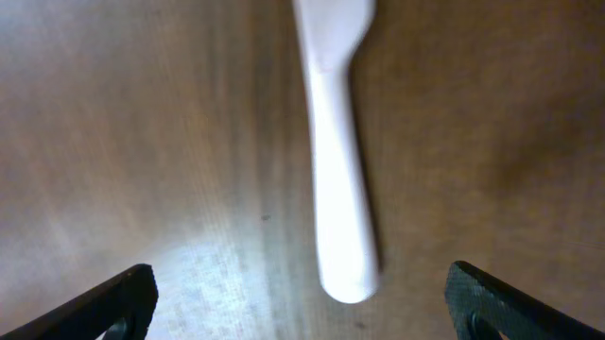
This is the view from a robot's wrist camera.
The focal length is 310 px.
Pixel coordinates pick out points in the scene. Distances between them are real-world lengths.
Find the distance between the spot at (169, 144) and the spot at (368, 68). Use a full sentence. -> The spot at (169, 144) and the spot at (368, 68) are 0.085 m apart.
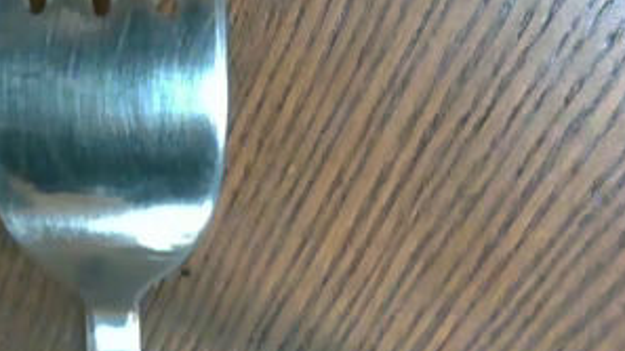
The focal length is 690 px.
Find the distance between the spot at (480, 225) and the spot at (541, 43). Use a full sentence. -> The spot at (480, 225) and the spot at (541, 43) are 0.026 m apart.
